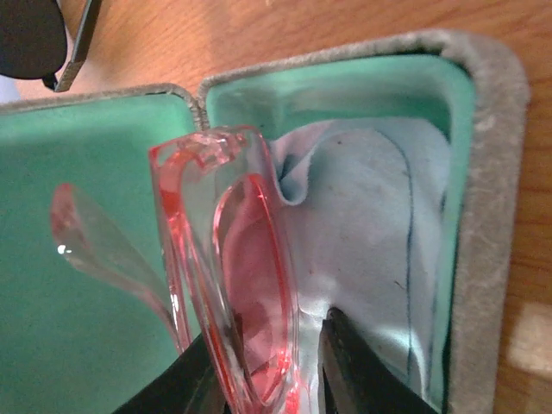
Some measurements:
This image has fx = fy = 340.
Prompt: The dark thin-framed sunglasses at pixel [30, 34] and the light-blue cloth at pixel [371, 224]: distance?
Response: About 212 millimeters.

Prompt: the dark thin-framed sunglasses at pixel [30, 34] or the light-blue cloth at pixel [371, 224] nearer to camera
Response: The light-blue cloth.

Prompt: Tell me how far into the scene the surface at [358, 93] sits, measured from the camera.
Response: About 65 millimeters.

Prompt: Are the camera and the surface at [228, 370] separated by more than 50 millimeters? (Y/N)
Response: Y.

Prompt: Measure the straight-line distance from the surface at [301, 148] to the surface at [228, 370].
Response: About 53 millimeters.

Prompt: How far is the surface at [303, 191] from me, looking through this camera?
Response: About 85 millimeters.

